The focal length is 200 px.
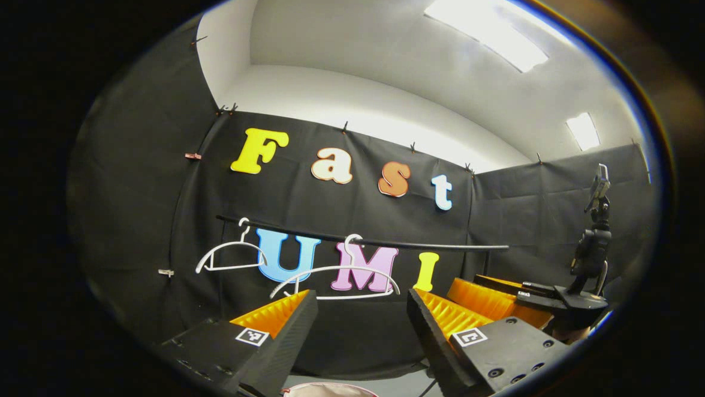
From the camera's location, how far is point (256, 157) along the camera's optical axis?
99.6 cm

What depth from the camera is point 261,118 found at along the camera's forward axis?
1.106 metres

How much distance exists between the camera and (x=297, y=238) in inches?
35.48

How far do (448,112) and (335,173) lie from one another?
186.8 centimetres

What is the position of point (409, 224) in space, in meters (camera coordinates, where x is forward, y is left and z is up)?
(1.059, -0.324, -0.168)

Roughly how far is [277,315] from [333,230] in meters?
0.865

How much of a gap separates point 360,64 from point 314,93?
27.16 inches

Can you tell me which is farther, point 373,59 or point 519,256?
point 373,59

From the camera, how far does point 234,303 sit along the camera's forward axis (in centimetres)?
71.3

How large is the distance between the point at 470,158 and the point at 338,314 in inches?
77.11

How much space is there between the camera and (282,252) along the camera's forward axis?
865mm

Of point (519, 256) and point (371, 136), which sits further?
point (371, 136)

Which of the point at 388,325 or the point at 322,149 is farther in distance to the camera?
the point at 322,149

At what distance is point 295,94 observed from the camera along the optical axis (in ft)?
5.712

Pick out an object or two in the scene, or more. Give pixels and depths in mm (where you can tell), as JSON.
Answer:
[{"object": "black rail", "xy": [398, 244], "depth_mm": 435}, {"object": "laundry hamper", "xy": [297, 394]}]

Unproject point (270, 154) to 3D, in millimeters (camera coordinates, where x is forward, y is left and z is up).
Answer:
(1022, 477, 293)

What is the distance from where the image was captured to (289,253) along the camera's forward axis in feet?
2.859

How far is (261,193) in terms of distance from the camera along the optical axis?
3.094ft
